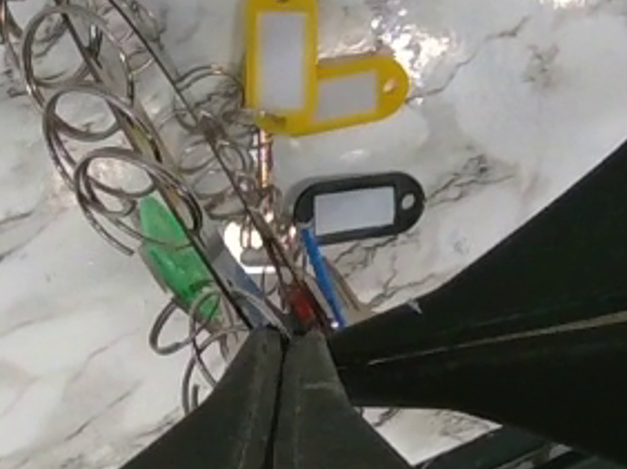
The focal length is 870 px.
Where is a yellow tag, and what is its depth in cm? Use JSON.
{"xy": [281, 5], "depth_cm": 26.6}
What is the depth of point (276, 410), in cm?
10.6
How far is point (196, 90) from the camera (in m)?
0.271
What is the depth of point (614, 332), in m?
0.106
